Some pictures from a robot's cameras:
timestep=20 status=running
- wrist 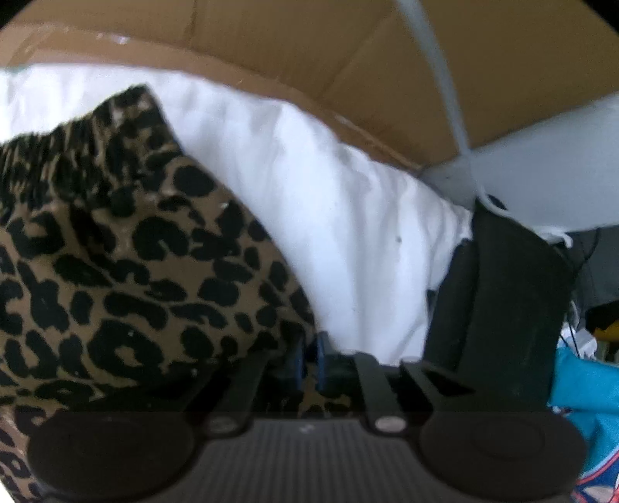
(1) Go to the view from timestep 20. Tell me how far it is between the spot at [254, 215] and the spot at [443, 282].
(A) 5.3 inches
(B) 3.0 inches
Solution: (A) 5.3 inches
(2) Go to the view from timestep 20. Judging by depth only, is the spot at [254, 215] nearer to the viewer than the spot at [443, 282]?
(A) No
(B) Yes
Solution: (B) Yes
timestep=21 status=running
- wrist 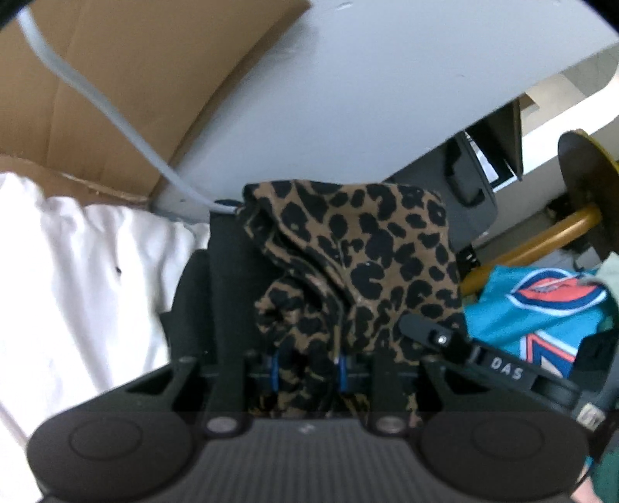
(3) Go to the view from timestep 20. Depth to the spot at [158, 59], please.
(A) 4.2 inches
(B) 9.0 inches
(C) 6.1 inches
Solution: (C) 6.1 inches
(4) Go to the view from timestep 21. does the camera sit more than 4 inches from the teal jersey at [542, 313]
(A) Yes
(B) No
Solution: (A) Yes
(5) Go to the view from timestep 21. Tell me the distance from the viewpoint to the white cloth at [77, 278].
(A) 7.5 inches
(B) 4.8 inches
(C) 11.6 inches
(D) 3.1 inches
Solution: (B) 4.8 inches
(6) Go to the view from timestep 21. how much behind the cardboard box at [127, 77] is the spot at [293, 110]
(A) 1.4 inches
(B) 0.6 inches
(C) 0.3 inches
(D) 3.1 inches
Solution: (D) 3.1 inches
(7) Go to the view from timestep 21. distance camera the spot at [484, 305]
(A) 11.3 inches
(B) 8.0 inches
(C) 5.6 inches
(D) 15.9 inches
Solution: (A) 11.3 inches
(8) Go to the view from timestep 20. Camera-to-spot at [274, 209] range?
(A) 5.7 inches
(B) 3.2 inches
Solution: (A) 5.7 inches
